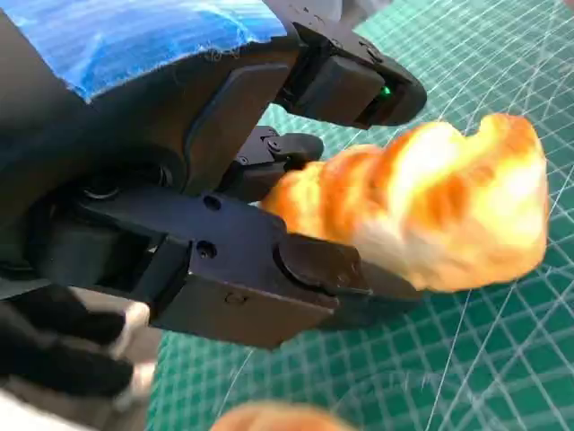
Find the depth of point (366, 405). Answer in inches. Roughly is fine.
5
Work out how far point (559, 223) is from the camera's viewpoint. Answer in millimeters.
126
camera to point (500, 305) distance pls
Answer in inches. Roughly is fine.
5
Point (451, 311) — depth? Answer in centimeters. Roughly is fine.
13
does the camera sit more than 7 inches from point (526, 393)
no
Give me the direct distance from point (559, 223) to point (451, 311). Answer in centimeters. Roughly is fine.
5
